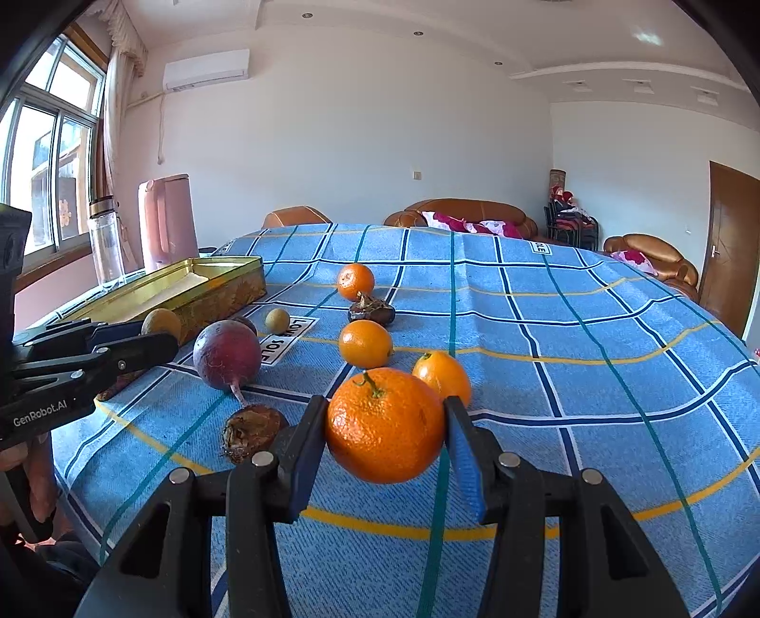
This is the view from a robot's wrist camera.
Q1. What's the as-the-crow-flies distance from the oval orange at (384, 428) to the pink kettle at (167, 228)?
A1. ~59.3 centimetres

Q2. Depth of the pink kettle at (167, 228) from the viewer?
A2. ~43.5 centimetres

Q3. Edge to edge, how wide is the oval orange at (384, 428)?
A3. ~4.3 centimetres

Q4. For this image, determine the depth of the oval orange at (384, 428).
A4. ~9.2 centimetres

